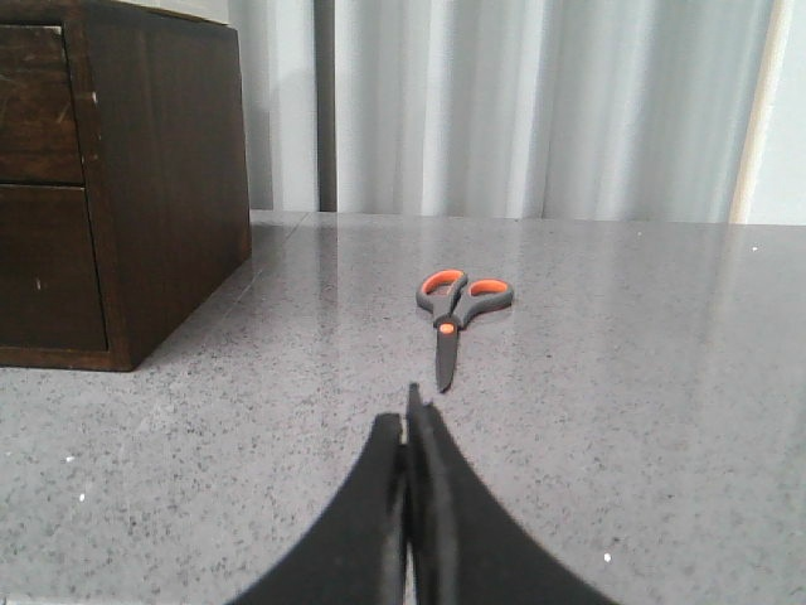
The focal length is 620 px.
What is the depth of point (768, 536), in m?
0.263
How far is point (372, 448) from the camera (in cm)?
9.6
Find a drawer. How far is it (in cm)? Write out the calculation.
Position in the image: (38, 120)
Opposite edges: (41, 27), (41, 182)
Apparent span = 182 − 27 = 155 px
Real span ≈ 7.9 cm
Distance = focal length × real span / apparent span = 620 × 7.9 / 155 = 31.6 cm
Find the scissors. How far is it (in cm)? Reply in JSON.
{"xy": [443, 295], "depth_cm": 52.1}
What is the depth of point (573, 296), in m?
0.533
